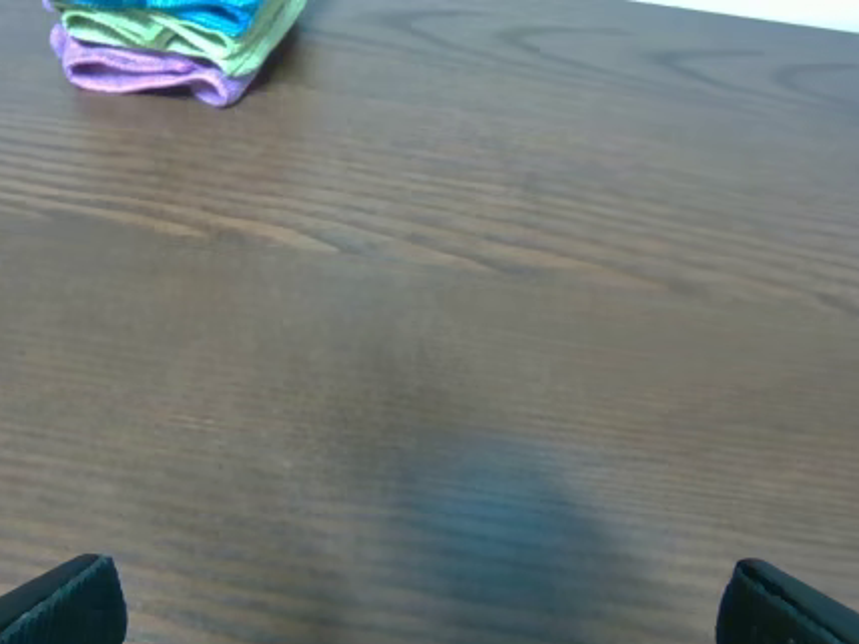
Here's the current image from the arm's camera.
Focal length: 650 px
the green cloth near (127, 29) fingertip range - 35.7 cm
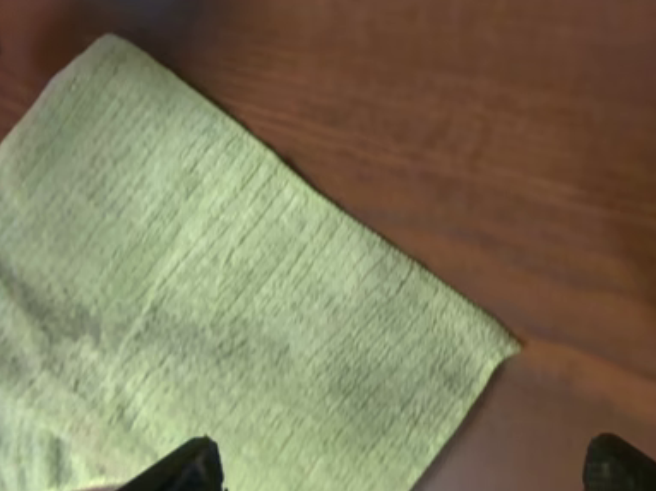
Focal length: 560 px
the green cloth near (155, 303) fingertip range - 22.3 cm
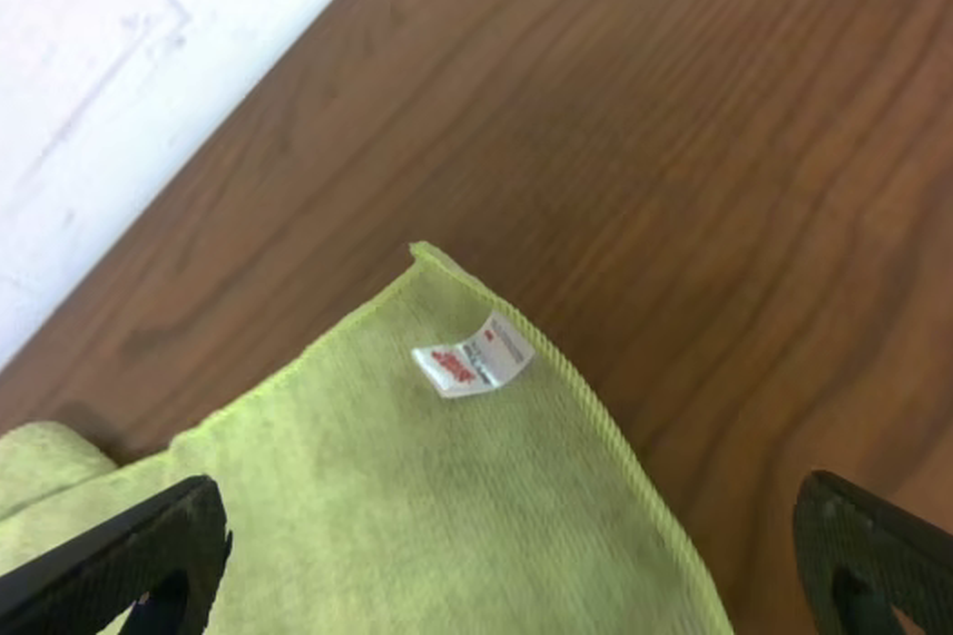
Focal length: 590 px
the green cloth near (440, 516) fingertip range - 9.0 cm
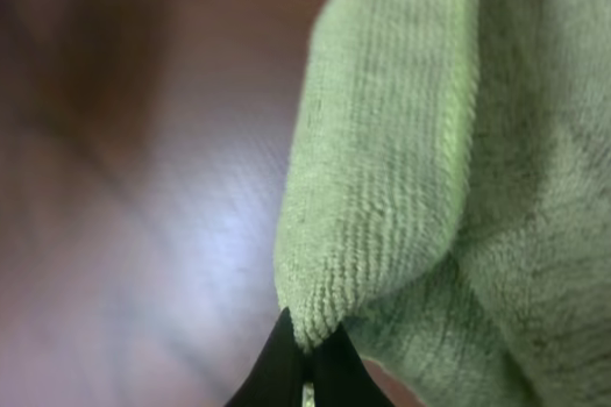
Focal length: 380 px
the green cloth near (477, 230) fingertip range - 6.3 cm
